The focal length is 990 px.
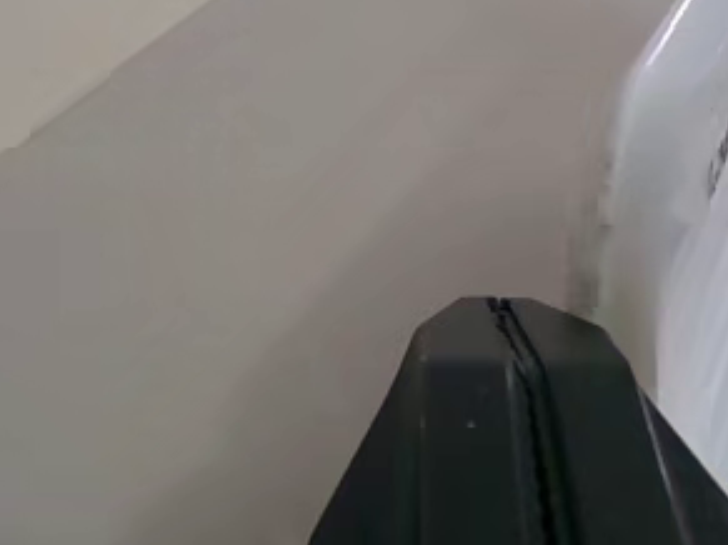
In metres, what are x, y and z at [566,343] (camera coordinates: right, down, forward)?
(0.016, 0.006, 0.077)

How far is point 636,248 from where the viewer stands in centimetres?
9.6

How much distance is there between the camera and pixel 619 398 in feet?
0.23

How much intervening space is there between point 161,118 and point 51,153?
33mm

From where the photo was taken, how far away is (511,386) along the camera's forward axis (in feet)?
0.24

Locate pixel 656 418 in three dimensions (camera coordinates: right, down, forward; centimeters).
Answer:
(2.1, 1.1, 7.1)

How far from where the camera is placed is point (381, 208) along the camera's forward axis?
10.13 inches

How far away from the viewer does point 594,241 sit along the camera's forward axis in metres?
0.09

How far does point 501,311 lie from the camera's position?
0.09m

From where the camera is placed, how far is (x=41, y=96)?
11.86 inches

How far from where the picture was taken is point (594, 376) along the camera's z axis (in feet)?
0.24

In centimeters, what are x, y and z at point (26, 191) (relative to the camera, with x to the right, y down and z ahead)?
(-8.8, -2.1, 26.4)

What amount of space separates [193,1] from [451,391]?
306 millimetres

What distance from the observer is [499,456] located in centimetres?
6.7
